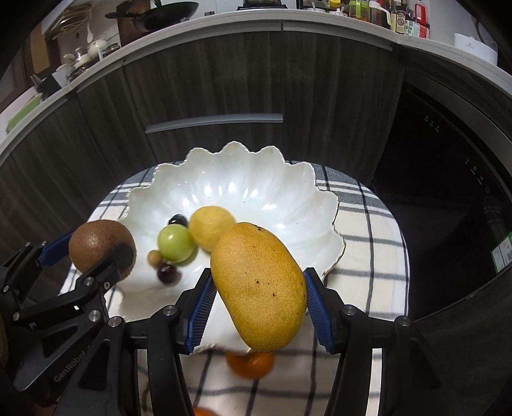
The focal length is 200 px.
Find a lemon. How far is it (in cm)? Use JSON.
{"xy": [211, 227], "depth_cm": 21.8}
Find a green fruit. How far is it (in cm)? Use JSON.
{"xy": [175, 241], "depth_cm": 22.1}
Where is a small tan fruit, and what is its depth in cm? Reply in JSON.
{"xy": [154, 257], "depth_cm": 22.5}
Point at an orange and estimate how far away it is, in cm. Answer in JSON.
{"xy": [251, 365], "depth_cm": 14.6}
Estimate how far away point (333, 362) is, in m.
0.17
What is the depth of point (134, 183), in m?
0.37
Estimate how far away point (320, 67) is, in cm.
46.2
